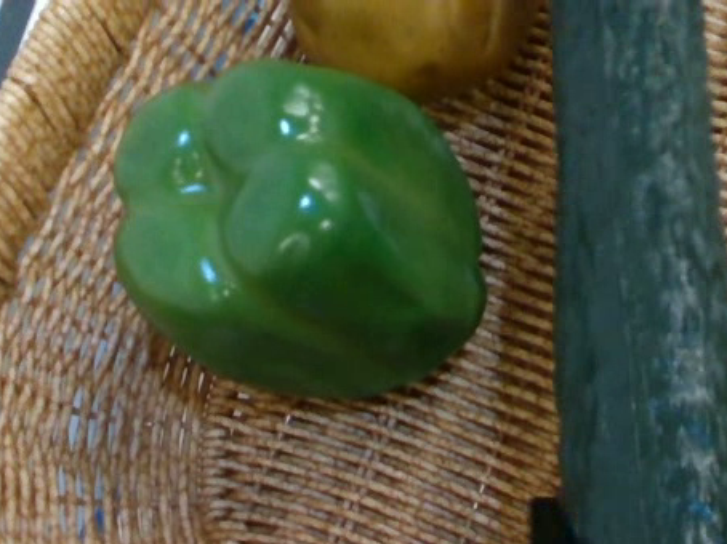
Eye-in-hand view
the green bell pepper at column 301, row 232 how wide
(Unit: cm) 8.7 cm.
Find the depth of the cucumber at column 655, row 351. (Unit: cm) 15.5 cm.
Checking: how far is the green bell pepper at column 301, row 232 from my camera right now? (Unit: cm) 19.4 cm.
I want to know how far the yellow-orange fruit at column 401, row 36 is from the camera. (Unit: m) 0.249 m.
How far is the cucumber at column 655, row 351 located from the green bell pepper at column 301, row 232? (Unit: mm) 79 mm.
